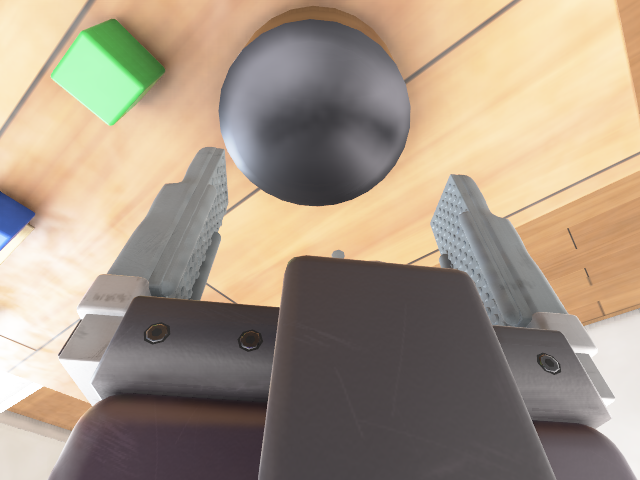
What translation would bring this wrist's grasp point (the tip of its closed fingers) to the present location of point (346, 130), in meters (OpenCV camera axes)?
(0.006, -0.028, 0.006)

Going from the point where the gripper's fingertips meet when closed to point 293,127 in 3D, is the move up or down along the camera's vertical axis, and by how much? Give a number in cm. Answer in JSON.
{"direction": "up", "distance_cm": 2.9}

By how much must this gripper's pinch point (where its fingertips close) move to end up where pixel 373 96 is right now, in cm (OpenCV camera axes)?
(1.6, -3.9, -0.4)

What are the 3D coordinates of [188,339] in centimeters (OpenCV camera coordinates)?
(-2.5, 1.9, 6.7)

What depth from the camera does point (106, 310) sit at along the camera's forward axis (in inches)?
3.13

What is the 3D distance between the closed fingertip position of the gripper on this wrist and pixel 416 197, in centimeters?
9.3

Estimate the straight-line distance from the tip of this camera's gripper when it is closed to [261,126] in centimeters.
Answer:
4.5

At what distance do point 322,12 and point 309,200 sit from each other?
0.282 ft

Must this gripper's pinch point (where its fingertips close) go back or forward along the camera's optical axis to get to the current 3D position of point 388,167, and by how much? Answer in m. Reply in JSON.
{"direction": "forward", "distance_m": 0.021}

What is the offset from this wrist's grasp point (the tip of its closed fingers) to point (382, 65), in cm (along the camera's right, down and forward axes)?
(1.9, -4.9, -1.1)

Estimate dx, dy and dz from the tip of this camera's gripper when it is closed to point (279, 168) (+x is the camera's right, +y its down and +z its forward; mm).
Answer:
(-27, -13, 20)

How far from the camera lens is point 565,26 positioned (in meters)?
0.165

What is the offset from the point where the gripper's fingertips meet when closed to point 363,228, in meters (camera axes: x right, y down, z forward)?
(0.024, 0.015, 0.091)

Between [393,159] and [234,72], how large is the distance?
0.083 metres

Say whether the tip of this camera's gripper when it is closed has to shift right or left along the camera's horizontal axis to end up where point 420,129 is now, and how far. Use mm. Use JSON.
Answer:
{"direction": "right", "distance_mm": 50}

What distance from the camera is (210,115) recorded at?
19.6cm

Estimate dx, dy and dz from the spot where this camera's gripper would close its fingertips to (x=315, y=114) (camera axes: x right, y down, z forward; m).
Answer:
(-0.009, -0.034, 0.001)

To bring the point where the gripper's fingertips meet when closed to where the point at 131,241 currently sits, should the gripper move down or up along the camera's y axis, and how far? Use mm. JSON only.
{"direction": "down", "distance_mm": 23}

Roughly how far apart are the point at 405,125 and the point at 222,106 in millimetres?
84

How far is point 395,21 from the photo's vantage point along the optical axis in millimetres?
165
